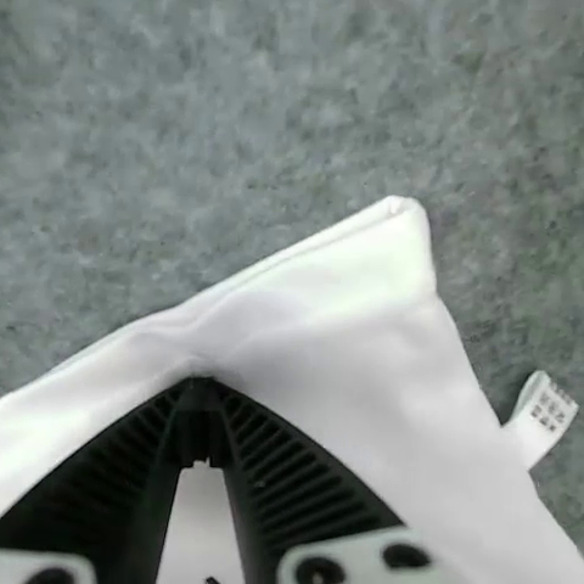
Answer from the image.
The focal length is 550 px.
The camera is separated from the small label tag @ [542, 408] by 12.1 cm.
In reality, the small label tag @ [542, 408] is 1.4 cm wide.
